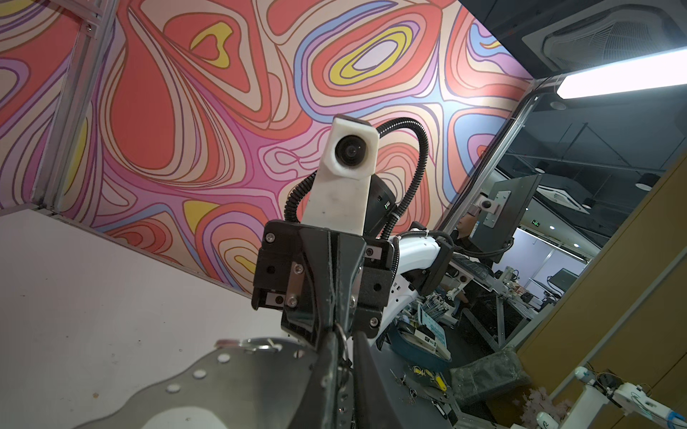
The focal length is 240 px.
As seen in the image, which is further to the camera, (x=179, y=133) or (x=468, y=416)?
(x=468, y=416)

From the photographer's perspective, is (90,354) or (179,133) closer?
(90,354)

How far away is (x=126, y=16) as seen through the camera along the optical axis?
55.4cm

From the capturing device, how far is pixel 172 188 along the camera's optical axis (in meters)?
0.665

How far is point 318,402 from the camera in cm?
6.3

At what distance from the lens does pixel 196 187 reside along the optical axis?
670 mm

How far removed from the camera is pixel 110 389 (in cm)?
37.9

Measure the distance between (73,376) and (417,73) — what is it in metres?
0.900

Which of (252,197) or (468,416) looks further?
(468,416)

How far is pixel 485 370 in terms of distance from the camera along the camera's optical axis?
2.186 m

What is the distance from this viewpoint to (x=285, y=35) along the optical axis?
0.595 metres

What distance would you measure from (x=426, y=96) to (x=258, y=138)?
483mm

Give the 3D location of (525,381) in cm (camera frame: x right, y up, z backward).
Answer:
(144.7, -129.0, -193.4)

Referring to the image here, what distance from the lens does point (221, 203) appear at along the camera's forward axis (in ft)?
2.261

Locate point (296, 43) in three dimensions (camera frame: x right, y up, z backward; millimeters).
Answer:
(-125, 393, -602)

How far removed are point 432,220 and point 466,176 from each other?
0.168 meters

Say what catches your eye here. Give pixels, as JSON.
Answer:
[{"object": "flat holed keyring", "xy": [242, 379]}]

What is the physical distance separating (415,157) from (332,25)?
1.295 feet
